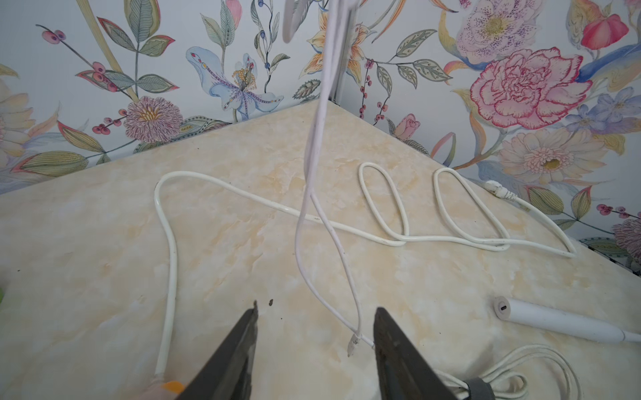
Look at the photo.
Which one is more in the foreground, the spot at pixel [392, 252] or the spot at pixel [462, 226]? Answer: The spot at pixel [392, 252]
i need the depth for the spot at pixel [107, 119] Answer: 0.351 m
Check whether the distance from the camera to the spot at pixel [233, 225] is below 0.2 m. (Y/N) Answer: N
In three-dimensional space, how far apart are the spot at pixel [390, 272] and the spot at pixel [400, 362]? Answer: 0.237 m
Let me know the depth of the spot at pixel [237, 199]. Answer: 0.339 m
